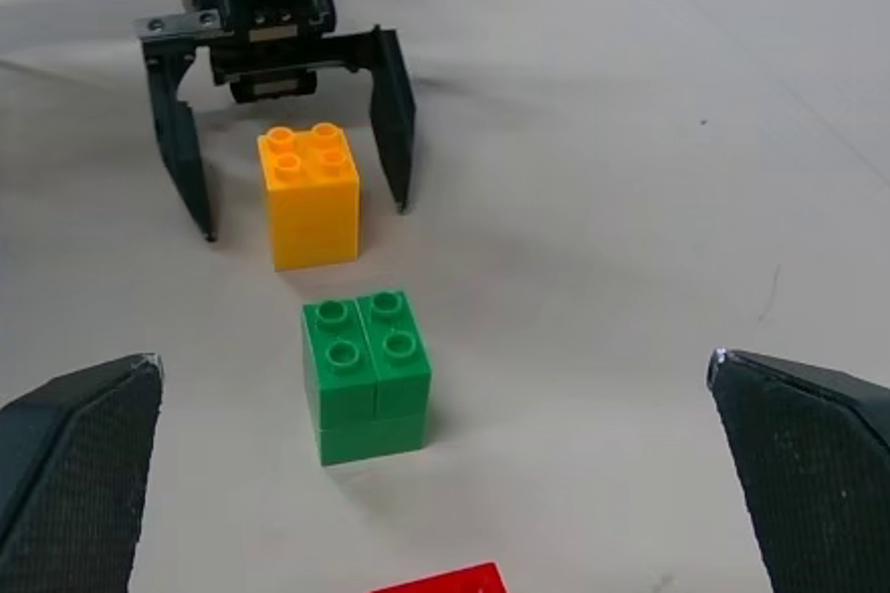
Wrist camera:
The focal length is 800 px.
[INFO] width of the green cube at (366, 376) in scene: 0.033 meters.
